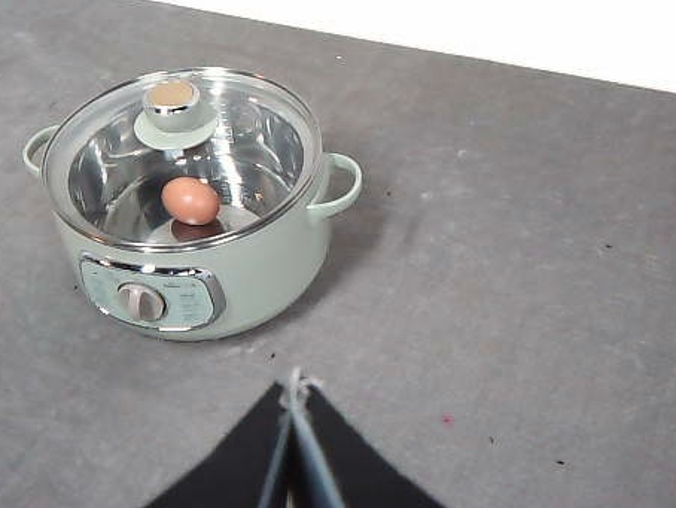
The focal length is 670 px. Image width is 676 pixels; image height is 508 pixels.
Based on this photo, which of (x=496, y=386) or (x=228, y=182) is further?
(x=228, y=182)

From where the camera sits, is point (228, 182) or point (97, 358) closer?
point (97, 358)

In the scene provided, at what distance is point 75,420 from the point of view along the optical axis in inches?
21.52

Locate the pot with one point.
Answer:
(195, 233)

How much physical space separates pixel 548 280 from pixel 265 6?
0.578m

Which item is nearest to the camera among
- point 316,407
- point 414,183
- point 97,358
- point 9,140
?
point 316,407

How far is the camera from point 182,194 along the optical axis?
1.980 feet

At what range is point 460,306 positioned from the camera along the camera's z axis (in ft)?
2.048

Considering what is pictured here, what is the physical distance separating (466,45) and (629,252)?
373 mm

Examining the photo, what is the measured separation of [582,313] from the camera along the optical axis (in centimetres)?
61.7

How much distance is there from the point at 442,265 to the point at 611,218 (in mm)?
182

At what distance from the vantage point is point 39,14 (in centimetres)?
99.0

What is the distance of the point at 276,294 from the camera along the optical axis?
56.8cm

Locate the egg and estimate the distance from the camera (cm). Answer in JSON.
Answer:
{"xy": [189, 197], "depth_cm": 60.3}

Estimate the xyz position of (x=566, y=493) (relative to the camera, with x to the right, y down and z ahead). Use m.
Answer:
(0.169, 0.178, 0.508)

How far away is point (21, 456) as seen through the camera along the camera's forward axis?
1.720ft

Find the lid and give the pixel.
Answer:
[183,152]

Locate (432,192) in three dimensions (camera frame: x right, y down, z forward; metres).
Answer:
(0.101, -0.065, 0.725)

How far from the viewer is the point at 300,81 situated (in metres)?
0.866

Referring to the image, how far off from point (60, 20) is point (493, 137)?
65.3cm
